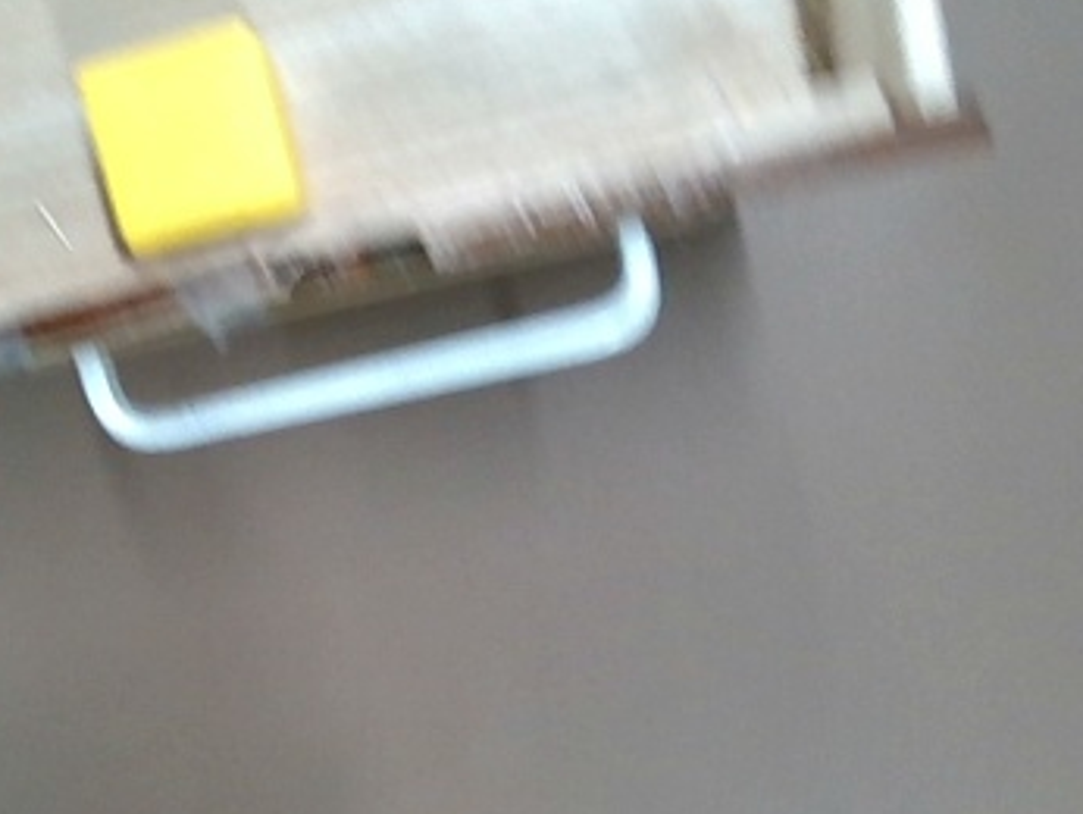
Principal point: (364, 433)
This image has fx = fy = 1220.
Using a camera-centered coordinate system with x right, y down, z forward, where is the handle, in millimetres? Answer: (66, -30, 336)
